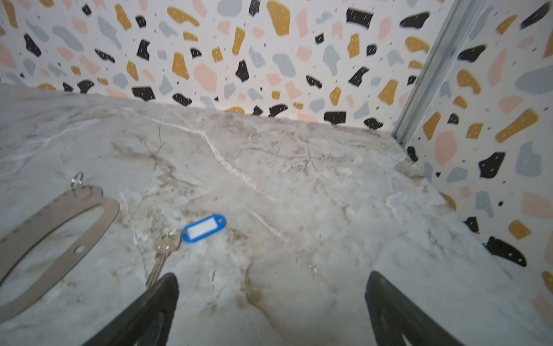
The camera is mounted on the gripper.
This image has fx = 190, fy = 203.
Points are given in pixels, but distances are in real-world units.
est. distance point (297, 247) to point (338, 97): 15.2in
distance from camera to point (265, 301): 6.7in
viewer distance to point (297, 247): 8.3in
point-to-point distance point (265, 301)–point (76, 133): 16.3in
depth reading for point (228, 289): 6.8in
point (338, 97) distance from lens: 18.6in
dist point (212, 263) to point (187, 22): 18.2in
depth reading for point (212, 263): 7.5in
